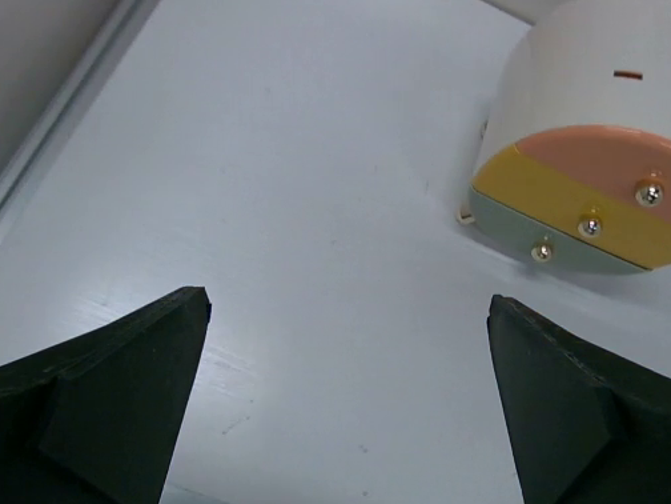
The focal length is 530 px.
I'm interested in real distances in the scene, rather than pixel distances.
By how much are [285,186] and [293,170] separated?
2.1cm

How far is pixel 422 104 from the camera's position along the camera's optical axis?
2.107 ft

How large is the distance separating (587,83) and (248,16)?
1.331 feet

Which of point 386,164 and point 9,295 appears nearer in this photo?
point 9,295

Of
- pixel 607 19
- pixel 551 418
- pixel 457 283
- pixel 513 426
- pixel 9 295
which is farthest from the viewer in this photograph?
pixel 457 283

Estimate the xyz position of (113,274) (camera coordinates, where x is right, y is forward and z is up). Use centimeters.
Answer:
(-21.1, 51.0, -2.1)

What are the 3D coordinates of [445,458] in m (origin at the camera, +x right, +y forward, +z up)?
(0.111, 0.524, -0.208)

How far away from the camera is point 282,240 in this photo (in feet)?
1.82

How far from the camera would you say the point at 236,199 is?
0.56 m

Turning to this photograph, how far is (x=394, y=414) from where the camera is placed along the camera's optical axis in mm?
526

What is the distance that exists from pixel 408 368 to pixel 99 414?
0.47 m

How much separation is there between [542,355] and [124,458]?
0.09 metres

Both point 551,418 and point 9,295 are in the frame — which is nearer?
point 551,418

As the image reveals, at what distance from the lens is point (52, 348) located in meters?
0.10

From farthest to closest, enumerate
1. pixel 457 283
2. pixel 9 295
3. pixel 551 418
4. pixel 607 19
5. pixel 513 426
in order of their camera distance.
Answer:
pixel 457 283 → pixel 9 295 → pixel 607 19 → pixel 513 426 → pixel 551 418

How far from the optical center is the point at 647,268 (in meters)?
0.51

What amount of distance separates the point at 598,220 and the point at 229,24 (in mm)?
463

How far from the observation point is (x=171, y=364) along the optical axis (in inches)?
5.01

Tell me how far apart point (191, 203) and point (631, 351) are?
0.53 m

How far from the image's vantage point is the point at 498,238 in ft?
1.86

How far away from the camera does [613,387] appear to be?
0.257ft

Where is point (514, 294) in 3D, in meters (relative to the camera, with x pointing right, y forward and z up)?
(0.207, 0.593, -0.048)

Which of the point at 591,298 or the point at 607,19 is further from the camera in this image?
the point at 591,298
